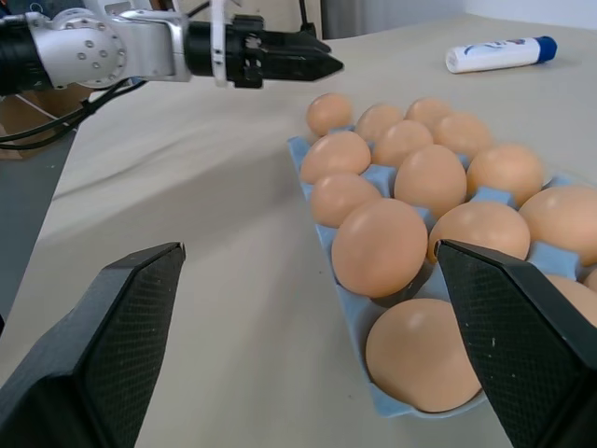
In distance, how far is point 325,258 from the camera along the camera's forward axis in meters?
0.235

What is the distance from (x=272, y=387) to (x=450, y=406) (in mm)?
77

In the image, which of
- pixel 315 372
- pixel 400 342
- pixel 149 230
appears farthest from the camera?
pixel 149 230

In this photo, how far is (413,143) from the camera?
9.64 inches

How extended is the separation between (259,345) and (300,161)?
0.145 metres

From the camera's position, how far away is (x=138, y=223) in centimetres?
29.4

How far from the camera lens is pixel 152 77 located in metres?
0.314

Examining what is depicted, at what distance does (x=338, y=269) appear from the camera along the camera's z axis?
0.560ft

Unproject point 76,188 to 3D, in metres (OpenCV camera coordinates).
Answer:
(-0.213, -0.034, 0.360)

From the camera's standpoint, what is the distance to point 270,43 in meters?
0.304

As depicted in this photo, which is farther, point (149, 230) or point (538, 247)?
point (149, 230)

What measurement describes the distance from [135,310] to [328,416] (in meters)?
0.113

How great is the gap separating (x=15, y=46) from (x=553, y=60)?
591 millimetres

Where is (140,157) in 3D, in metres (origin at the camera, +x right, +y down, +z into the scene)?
(-0.167, -0.072, 0.400)

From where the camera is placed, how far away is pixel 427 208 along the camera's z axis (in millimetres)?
206

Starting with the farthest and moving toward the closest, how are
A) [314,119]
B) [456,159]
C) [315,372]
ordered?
[314,119]
[456,159]
[315,372]

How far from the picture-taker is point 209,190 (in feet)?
1.054

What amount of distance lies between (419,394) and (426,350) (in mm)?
15

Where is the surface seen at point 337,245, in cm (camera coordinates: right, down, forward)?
(2.1, 1.1, 17.5)

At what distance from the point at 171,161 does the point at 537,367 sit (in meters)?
0.371

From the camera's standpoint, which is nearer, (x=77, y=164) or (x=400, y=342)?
(x=400, y=342)

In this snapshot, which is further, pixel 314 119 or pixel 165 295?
pixel 314 119

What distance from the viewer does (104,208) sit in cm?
32.1
